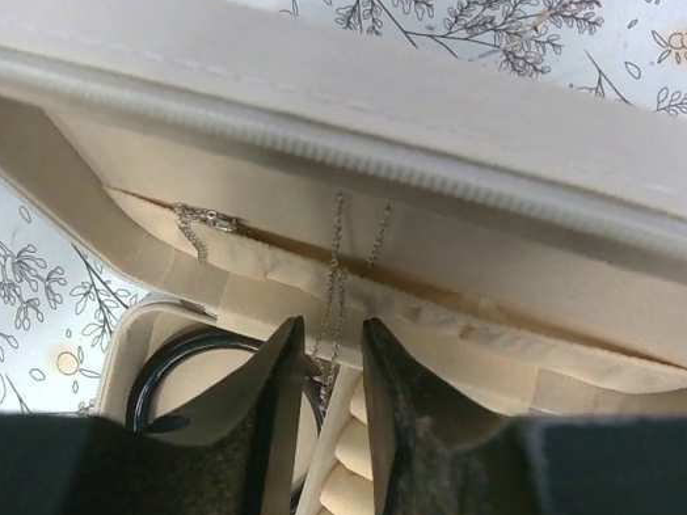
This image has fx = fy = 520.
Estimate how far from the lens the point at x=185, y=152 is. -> It's about 93 mm away.
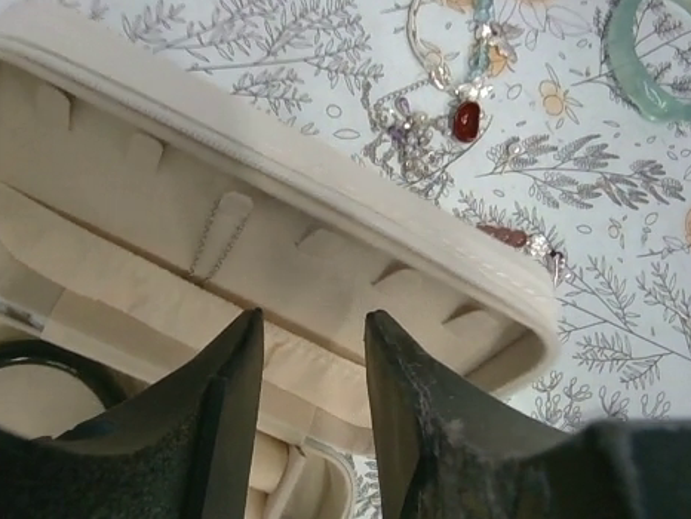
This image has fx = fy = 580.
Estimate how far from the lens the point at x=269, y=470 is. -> It's about 199 mm away.
